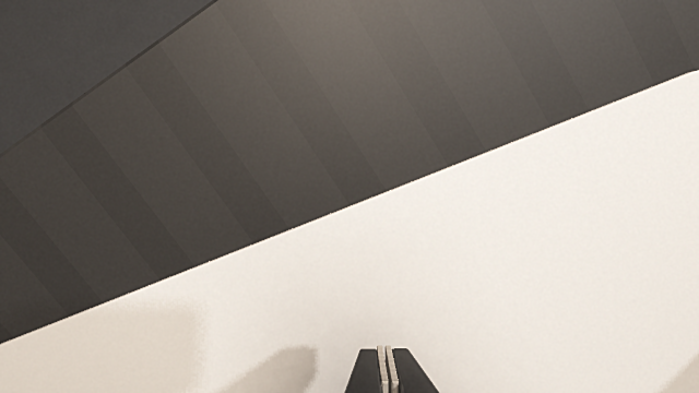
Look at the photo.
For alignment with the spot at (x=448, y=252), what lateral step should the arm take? 1.1 inches to the right
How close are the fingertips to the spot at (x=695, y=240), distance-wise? 5.2 inches
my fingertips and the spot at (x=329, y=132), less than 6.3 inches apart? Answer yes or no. Yes
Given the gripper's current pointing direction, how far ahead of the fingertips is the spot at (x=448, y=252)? 1.7 inches
